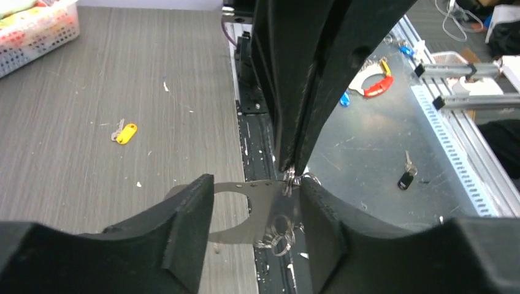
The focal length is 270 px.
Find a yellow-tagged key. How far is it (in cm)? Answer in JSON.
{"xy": [129, 131], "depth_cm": 51.9}
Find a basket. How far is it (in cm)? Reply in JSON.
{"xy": [48, 30], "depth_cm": 54.7}
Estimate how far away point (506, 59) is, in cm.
74.0
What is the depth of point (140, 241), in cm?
6.0
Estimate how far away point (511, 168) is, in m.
0.78
